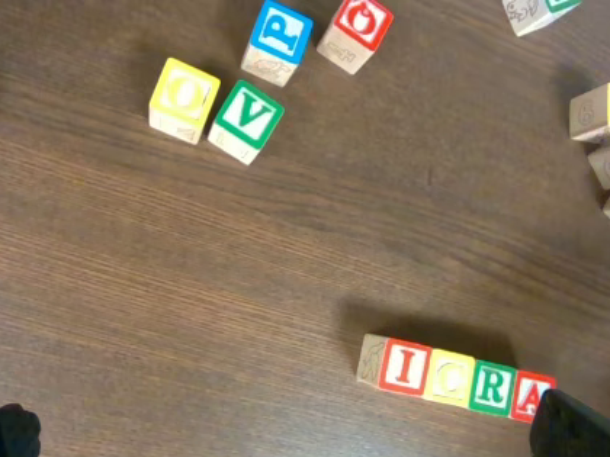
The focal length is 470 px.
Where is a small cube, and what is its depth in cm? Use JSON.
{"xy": [607, 109], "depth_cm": 32.1}
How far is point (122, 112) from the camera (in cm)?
27.1
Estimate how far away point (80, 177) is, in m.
0.263
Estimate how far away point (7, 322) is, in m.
0.250
